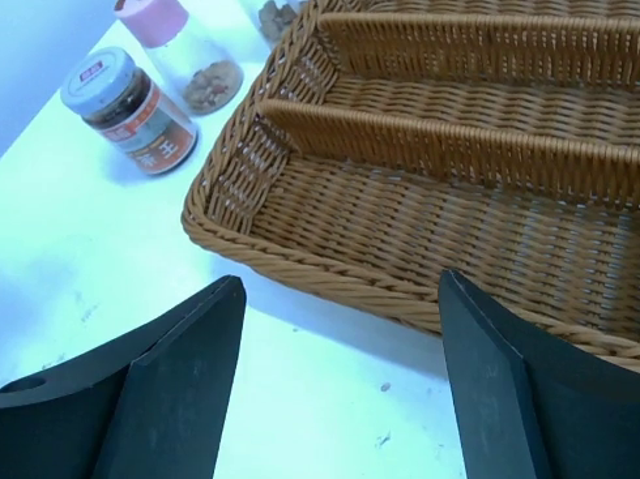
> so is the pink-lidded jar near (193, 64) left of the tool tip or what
yes
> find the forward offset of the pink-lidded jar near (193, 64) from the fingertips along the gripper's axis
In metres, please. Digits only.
0.297
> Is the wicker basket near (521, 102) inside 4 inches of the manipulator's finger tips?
no
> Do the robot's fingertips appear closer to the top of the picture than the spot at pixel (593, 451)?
yes
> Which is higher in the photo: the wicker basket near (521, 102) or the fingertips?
the wicker basket near (521, 102)
